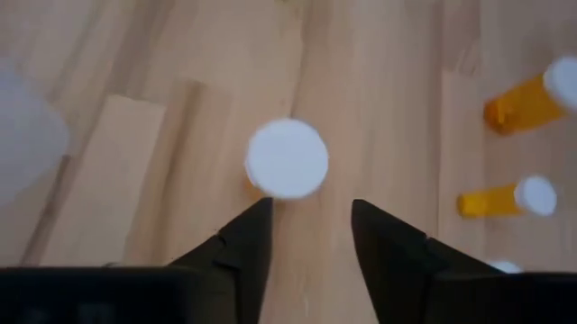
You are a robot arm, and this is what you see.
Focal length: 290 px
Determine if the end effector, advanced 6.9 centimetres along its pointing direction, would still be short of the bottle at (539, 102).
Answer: Yep
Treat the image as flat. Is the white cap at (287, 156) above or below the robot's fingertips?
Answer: The white cap at (287, 156) appears above the robot's fingertips in the image.
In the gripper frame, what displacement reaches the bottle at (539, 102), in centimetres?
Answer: It's 19.6 centimetres right, 2.3 centimetres up and 14.7 centimetres forward.
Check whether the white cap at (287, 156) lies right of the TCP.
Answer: Nope
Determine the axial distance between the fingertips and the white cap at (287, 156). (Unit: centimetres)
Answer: Around 5.8 centimetres to go.
